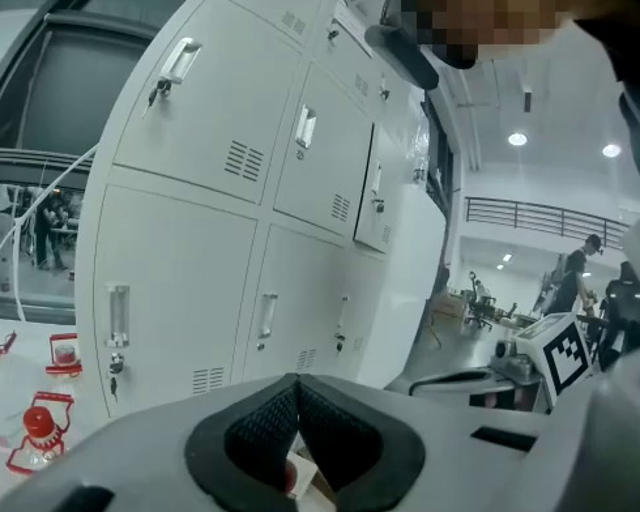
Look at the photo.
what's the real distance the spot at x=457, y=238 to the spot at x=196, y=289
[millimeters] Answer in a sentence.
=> The direct distance between the spot at x=457, y=238 and the spot at x=196, y=289 works out to 6824 millimeters.
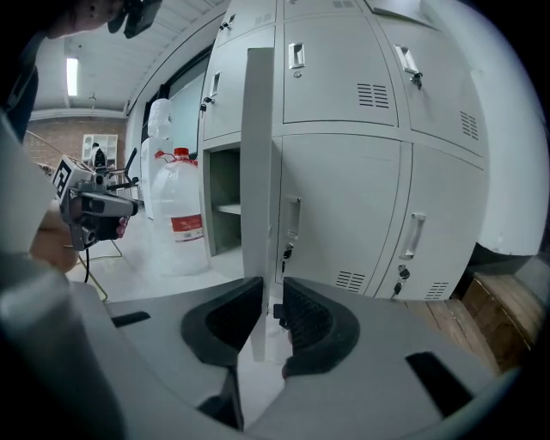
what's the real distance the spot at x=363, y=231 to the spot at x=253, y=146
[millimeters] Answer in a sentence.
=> The direct distance between the spot at x=363, y=231 and the spot at x=253, y=146 works out to 292 millimeters.
